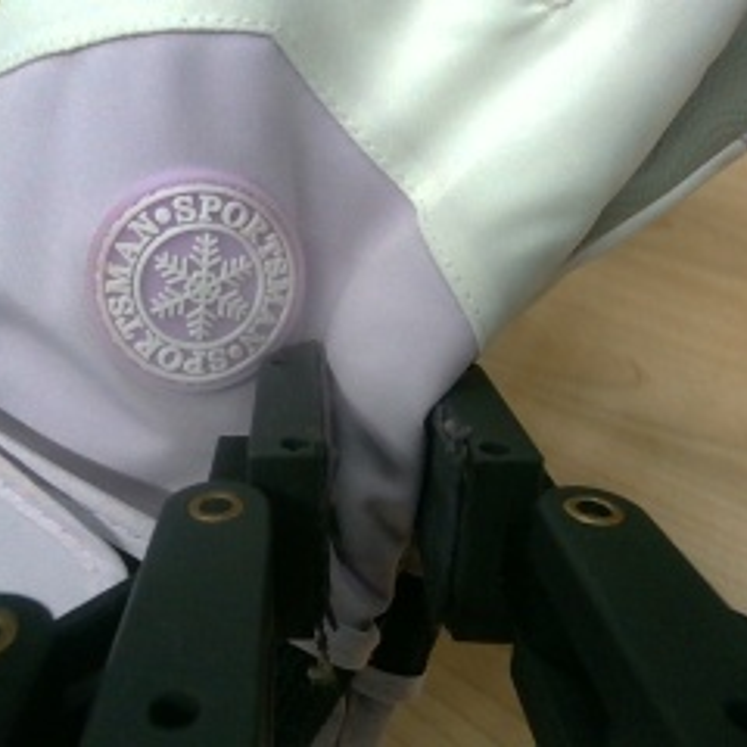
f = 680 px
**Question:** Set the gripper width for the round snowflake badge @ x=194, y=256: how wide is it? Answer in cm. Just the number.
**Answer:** 2.7

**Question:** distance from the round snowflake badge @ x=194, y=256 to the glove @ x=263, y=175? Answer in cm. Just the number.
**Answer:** 1.4

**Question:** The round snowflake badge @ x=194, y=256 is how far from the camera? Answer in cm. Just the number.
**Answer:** 9.1

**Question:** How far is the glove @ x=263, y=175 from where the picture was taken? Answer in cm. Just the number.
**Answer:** 8.8

